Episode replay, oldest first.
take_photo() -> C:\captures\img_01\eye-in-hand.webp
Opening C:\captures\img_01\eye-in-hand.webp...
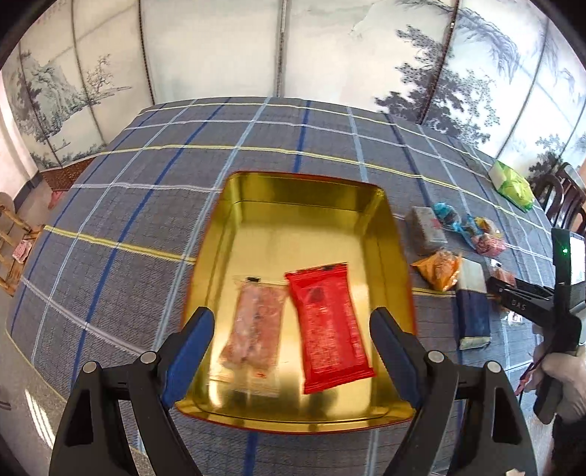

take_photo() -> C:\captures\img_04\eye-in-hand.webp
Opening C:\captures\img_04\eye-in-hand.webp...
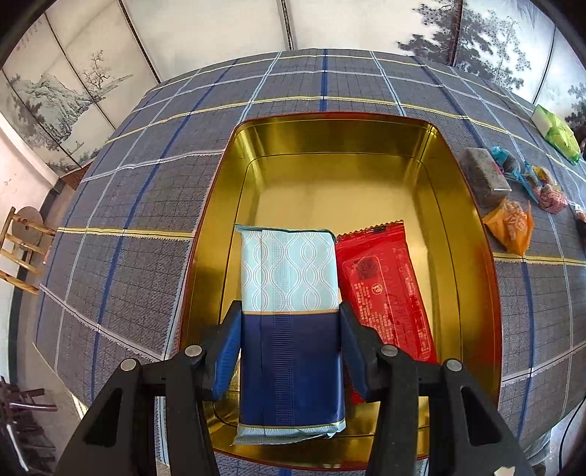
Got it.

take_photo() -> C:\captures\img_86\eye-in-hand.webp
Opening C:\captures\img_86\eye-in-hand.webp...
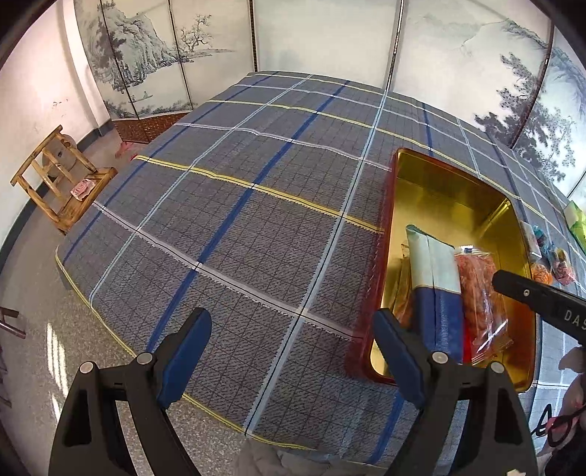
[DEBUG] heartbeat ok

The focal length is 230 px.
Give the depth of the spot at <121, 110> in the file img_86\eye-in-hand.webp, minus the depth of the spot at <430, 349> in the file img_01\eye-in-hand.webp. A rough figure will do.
0.94 m.
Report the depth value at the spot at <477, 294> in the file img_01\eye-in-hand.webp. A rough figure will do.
0.21 m.
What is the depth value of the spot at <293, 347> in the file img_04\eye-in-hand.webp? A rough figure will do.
0.10 m.
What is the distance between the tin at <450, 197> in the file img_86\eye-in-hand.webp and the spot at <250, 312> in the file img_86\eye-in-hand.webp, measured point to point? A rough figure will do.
0.28 m.
